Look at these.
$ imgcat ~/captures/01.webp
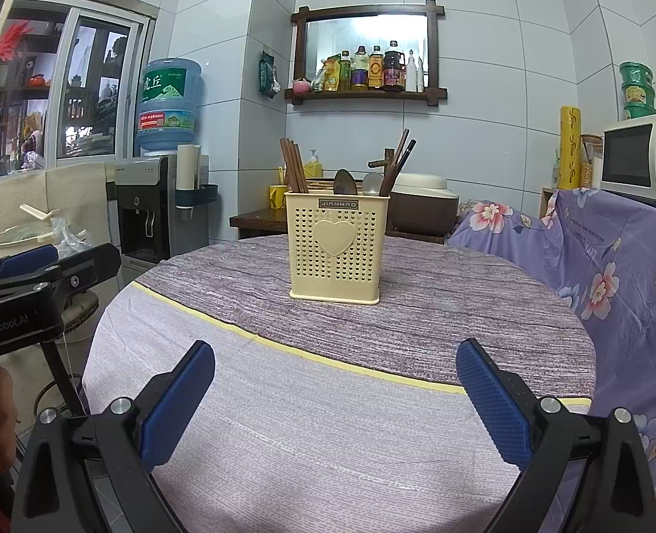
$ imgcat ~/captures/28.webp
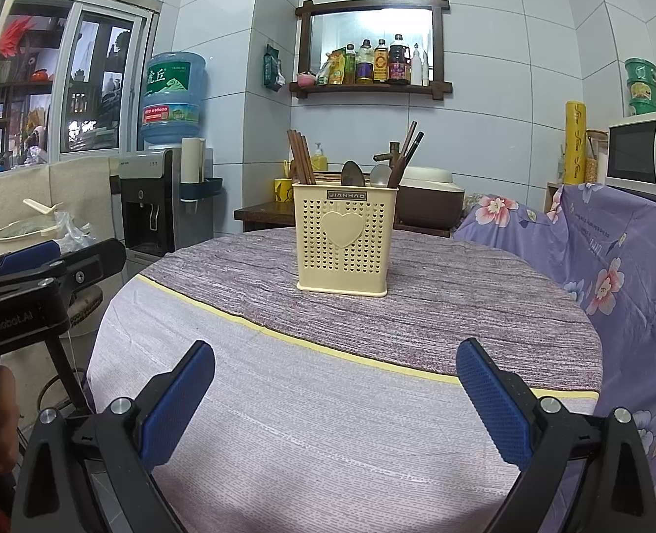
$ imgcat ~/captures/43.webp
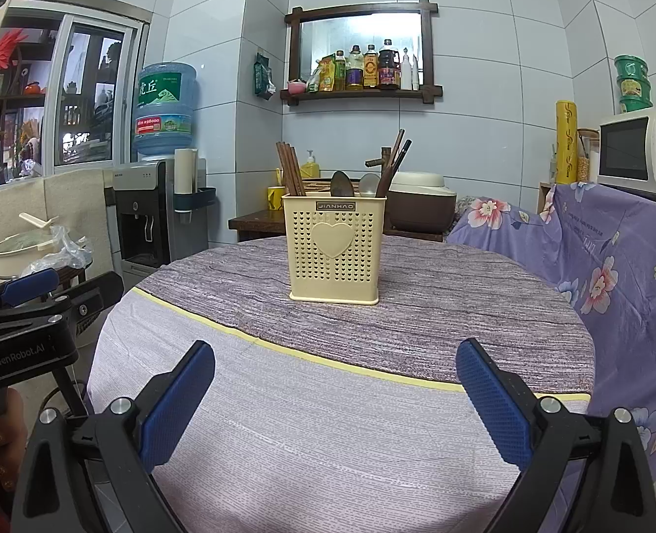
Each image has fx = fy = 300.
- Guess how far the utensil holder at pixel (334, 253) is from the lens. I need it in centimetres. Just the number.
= 41.8
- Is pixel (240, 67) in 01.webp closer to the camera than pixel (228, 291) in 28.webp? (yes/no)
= No
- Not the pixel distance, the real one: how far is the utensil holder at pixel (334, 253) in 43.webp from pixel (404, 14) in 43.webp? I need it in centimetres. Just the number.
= 138.8
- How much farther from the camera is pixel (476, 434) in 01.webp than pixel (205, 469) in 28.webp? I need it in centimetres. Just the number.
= 3.7
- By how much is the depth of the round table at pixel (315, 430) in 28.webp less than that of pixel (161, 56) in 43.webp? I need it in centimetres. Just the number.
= 86.8
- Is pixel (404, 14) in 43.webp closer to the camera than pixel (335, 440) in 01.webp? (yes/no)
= No
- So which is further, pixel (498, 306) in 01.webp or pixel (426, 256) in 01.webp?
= pixel (426, 256) in 01.webp
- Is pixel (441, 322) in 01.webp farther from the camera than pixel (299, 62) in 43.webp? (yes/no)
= No
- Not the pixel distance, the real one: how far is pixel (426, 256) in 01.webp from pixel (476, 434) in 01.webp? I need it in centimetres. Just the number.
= 50.4
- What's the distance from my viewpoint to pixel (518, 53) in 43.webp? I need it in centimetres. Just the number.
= 93.3
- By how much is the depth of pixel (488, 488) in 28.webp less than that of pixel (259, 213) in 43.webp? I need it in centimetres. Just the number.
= 112.5
